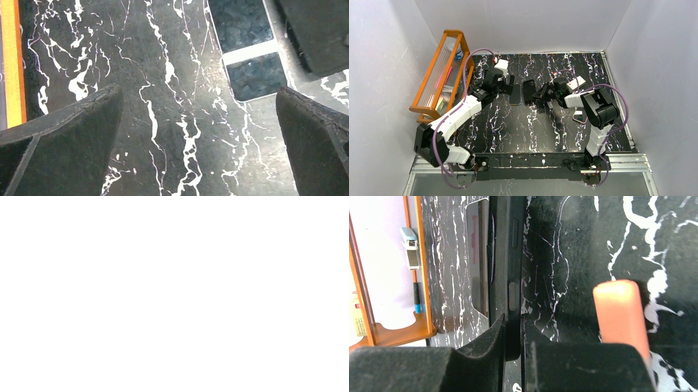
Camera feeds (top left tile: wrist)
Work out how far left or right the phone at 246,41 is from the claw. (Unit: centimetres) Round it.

Right by 6 centimetres

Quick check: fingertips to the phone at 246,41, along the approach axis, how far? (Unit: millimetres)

149 millimetres

